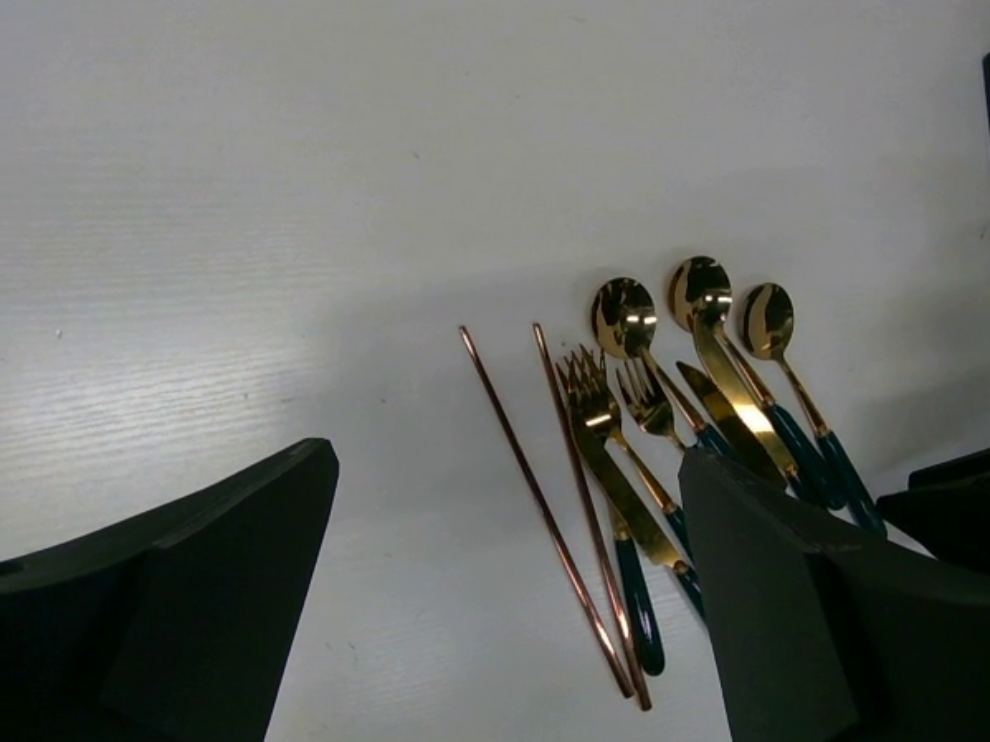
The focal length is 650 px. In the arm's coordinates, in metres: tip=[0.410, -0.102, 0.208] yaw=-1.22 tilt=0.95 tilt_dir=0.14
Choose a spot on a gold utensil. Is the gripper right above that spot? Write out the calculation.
Gold utensil: pixel (592, 617)
Spot straight below the gripper: (411, 427)
Gap right in the image ≈ 0.102 m
Gap up in the image ≈ -0.105 m
Image right, in the arm's axes = (cos(yaw), sin(yaw)) = (cos(-1.22), sin(-1.22)) = (0.344, -0.939)
Image up, in the arm's axes = (-sin(yaw), cos(yaw)) = (0.939, 0.344)
Move = gap right × image right + gap up × image up = 0.102 × (0.344, -0.939) + (-0.105) × (0.939, 0.344) = (-0.064, -0.132) m
Goal = tip + move = (0.410, -0.102) + (-0.064, -0.132) = (0.346, -0.234) m
Distance to move = √((-0.064)² + (-0.132)²) = 0.147 m
Lined up (within 0.02 m)? 0.147 ≥ 0.02, so no
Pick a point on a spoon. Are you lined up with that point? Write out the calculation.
Spoon: pixel (766, 324)
Spot straight below the gripper: (411, 427)
Gap right in the image ≈ 0.198 m
Gap up in the image ≈ 0.060 m
Image right, in the arm's axes = (cos(yaw), sin(yaw)) = (cos(-1.22), sin(-1.22)) = (0.344, -0.939)
Image up, in the arm's axes = (-sin(yaw), cos(yaw)) = (0.939, 0.344)
Move = gap right × image right + gap up × image up = 0.198 × (0.344, -0.939) + 0.060 × (0.939, 0.344) = (0.124, -0.165) m
Goal = tip + move = (0.410, -0.102) + (0.124, -0.165) = (0.534, -0.267) m
Distance to move = √(0.124² + (-0.165)²) = 0.206 m
Lined up (within 0.02 m)? 0.206 ≥ 0.02, so no
